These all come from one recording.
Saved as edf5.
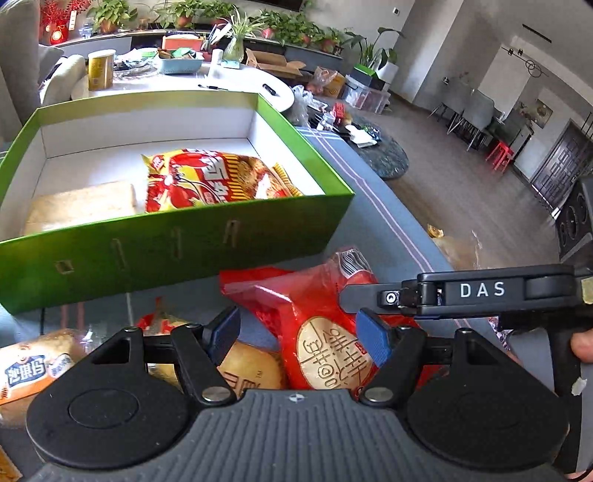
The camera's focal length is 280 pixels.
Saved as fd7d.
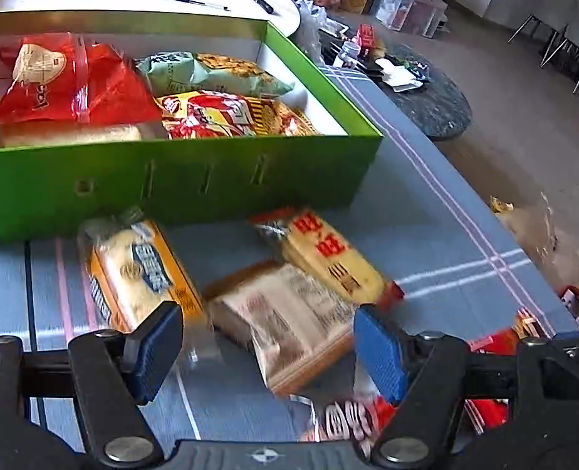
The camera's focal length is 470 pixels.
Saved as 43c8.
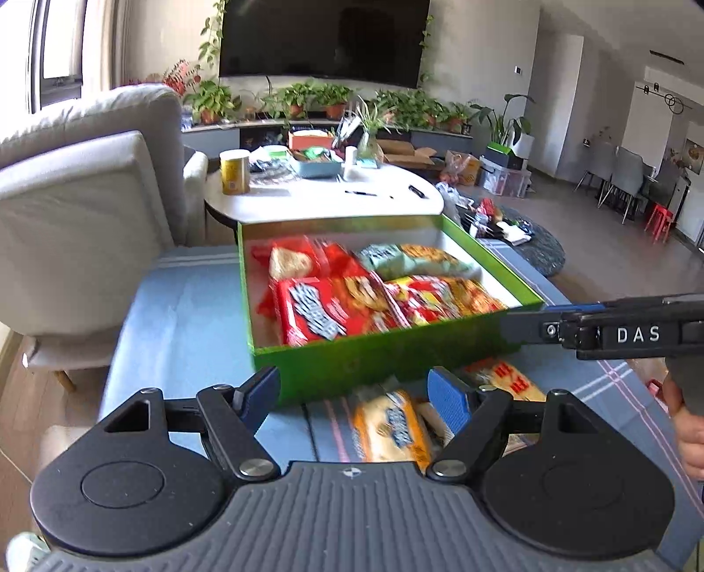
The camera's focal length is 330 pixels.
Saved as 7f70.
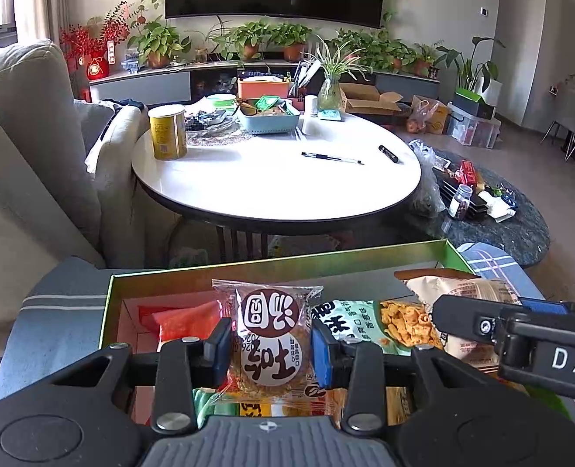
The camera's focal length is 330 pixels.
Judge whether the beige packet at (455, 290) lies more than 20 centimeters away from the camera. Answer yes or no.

no

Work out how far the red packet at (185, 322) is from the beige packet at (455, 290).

15.7 centimeters

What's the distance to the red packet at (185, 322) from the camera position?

19.2 centimeters

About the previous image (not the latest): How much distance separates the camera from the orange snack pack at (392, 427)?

21.1 centimeters

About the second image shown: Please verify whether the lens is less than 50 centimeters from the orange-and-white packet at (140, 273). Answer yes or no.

yes

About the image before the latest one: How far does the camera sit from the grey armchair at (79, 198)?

31.5 centimeters

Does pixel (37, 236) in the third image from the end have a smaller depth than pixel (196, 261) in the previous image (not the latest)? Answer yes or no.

yes

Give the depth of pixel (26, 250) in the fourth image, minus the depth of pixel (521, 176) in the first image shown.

-357.9 centimeters

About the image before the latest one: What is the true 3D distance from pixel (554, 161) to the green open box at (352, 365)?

451.0 centimeters

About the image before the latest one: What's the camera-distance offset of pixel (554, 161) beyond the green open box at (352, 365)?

319.6 centimeters

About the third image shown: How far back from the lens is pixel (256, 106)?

207.5 centimeters

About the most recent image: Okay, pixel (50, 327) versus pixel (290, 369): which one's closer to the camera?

pixel (290, 369)

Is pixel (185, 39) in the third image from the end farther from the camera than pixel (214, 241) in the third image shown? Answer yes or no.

no

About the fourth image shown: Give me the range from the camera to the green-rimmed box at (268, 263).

23.0 centimeters

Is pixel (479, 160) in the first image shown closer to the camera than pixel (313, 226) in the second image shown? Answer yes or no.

no

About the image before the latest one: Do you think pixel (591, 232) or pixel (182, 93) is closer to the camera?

pixel (182, 93)

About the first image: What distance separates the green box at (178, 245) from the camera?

15.5 centimeters

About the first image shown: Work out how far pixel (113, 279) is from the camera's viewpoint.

14.8 centimeters

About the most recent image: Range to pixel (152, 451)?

4.7 centimeters

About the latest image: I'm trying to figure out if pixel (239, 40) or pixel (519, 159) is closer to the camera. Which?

pixel (239, 40)

